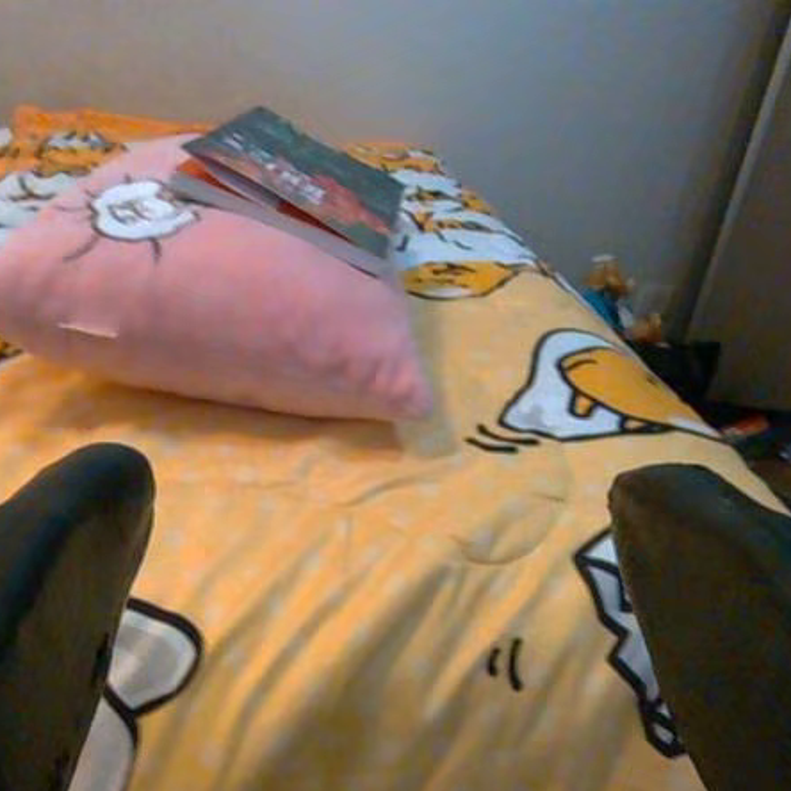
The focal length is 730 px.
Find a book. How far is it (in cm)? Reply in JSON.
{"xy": [257, 168], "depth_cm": 47.4}
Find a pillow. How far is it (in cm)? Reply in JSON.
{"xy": [134, 285], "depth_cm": 38.4}
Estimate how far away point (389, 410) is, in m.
0.407
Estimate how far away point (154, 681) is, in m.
0.326
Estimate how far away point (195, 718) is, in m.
0.321
